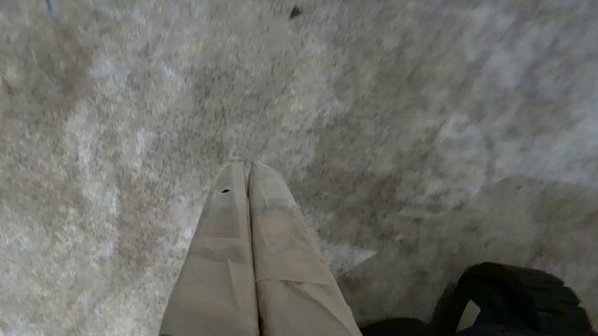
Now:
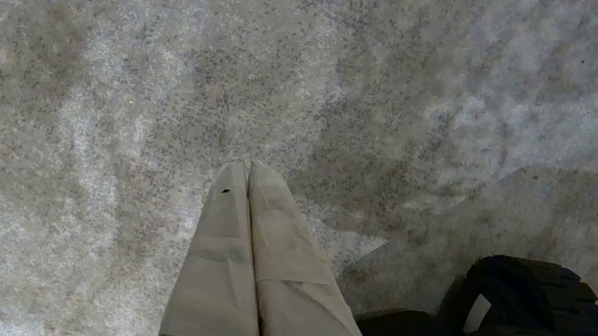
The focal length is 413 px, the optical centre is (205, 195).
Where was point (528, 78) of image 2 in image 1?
[507, 94]
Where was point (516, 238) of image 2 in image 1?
[504, 247]
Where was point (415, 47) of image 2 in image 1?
[401, 65]
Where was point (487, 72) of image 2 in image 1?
[469, 88]
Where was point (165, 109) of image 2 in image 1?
[165, 122]
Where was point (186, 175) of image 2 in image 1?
[186, 186]
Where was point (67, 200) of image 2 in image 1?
[71, 210]
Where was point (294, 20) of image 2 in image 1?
[287, 39]
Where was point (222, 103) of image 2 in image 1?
[220, 117]
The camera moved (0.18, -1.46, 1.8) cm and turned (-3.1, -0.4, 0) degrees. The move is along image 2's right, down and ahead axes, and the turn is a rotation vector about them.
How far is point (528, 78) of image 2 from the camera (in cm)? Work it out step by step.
Same point in image 1: (507, 94)
Lens distortion: small
Corrected for the turn = (507, 94) rotated by (3.1, 0.4, 0) degrees = (516, 69)
Parallax in x = 516 − 528 = -12 px
Pixels from centre = 516 − 205 = 311 px
Depth = (focal length × move right − pixels from centre × move ahead) / parallax = (413 × 0.18 − 311 × 1.8) / (-12) = (74.34 − 559.8) / (-12) = -485.46 / (-12) = 40.5 cm
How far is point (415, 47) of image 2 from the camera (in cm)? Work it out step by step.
Same point in image 1: (401, 65)
Lens distortion: small
Corrected for the turn = (401, 65) rotated by (3.1, 0.4, 0) degrees = (408, 39)
Parallax in y = 39 − 47 = -8 px, too small to triangulate
Depth by eye ≈ 40.0 cm
